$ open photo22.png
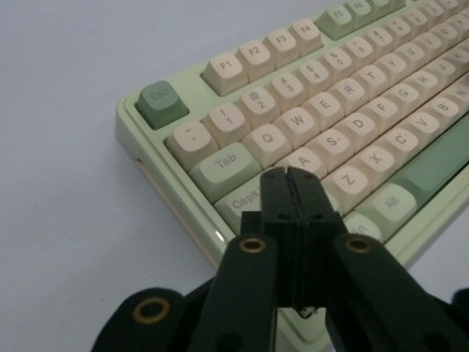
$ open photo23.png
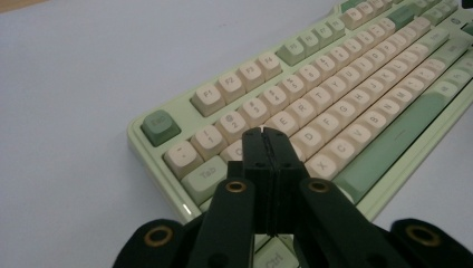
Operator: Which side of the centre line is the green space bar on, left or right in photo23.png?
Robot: right
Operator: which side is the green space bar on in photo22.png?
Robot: right
